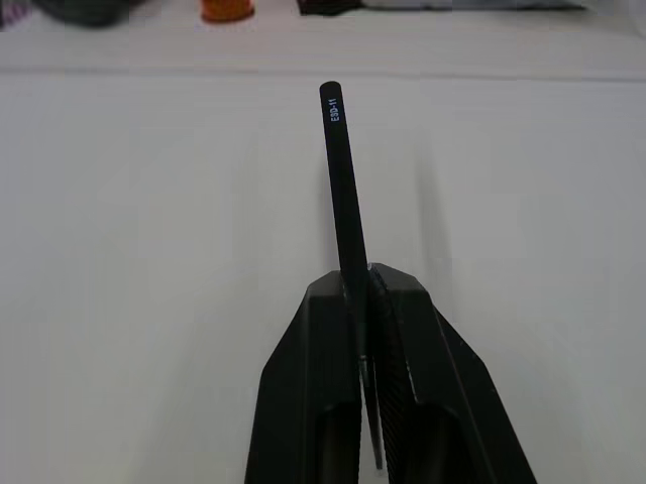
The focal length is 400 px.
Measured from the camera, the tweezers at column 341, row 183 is 10.9 cm away.
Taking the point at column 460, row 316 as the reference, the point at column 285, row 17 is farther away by 21.1 cm.
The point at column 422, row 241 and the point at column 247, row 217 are 7.3 cm apart.
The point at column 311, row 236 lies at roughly 15.8 cm from the camera.
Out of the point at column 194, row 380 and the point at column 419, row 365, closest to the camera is the point at column 419, row 365.
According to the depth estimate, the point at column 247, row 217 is 16.9 cm from the camera.
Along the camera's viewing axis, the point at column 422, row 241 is 15.4 cm out.
